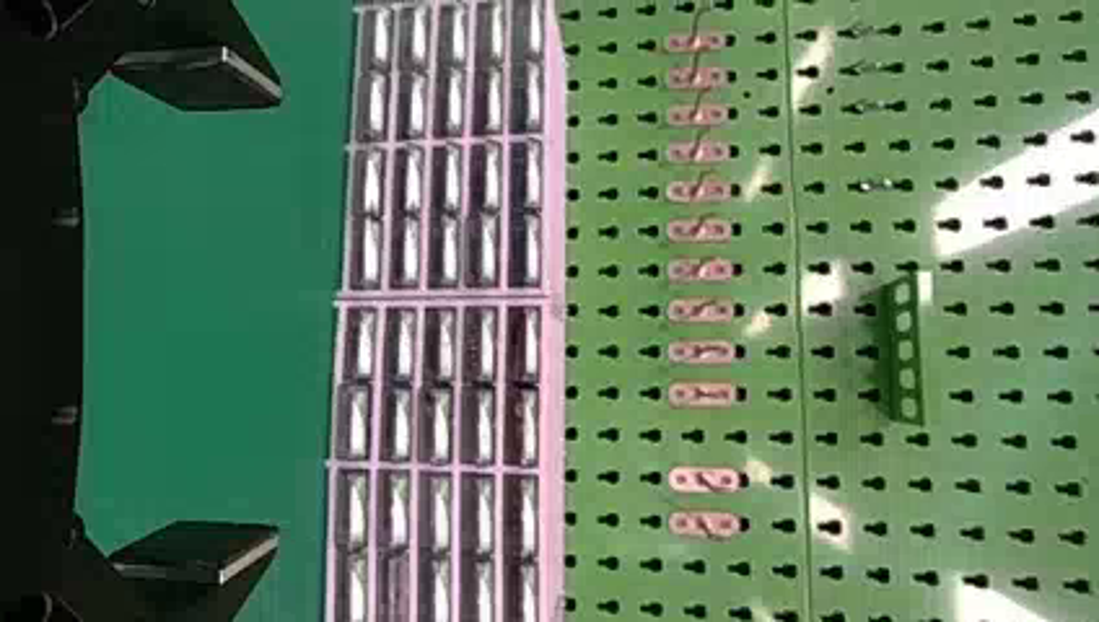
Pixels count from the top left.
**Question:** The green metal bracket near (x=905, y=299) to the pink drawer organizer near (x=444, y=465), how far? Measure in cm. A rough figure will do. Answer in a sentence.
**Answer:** Between the green metal bracket near (x=905, y=299) and the pink drawer organizer near (x=444, y=465), the distance is 53 cm.

